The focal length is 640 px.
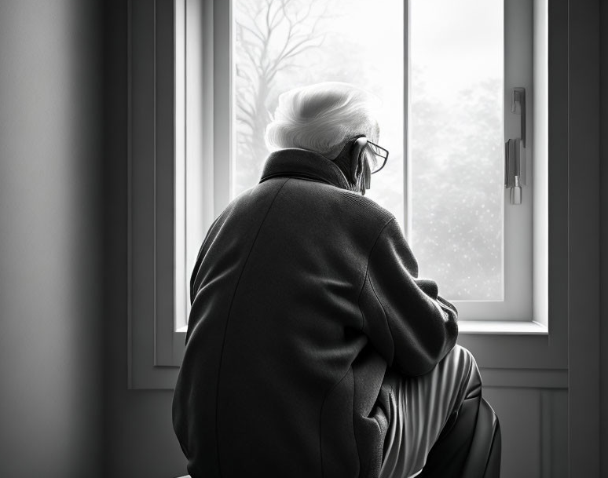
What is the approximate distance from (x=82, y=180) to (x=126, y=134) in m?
0.21

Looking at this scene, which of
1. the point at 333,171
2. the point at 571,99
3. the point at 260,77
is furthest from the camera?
the point at 260,77

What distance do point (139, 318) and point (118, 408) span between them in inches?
10.1

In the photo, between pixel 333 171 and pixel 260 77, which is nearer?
pixel 333 171

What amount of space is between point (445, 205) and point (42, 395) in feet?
3.88

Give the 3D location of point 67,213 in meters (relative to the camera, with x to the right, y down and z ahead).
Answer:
(-0.57, -0.06, 1.56)

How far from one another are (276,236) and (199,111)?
36.6 inches

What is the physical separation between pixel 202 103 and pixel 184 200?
33 cm

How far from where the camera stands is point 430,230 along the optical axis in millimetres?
1892

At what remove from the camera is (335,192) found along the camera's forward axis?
3.78 feet

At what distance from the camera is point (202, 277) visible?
3.91 ft

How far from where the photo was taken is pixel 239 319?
3.47 ft

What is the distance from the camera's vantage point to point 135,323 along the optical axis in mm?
1753

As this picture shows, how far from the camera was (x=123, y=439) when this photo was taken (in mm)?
1765

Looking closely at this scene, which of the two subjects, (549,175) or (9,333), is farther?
(549,175)

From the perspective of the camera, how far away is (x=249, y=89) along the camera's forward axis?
1.97 meters

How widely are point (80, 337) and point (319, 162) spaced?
2.64ft

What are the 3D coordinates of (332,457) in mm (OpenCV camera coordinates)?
(46, 354, 1032)

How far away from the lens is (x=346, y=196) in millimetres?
1151

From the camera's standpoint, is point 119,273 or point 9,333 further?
point 119,273

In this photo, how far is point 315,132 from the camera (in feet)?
4.33

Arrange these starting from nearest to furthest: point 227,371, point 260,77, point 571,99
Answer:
point 227,371
point 571,99
point 260,77

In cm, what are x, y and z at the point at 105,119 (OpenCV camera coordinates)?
(-54, -32, 176)
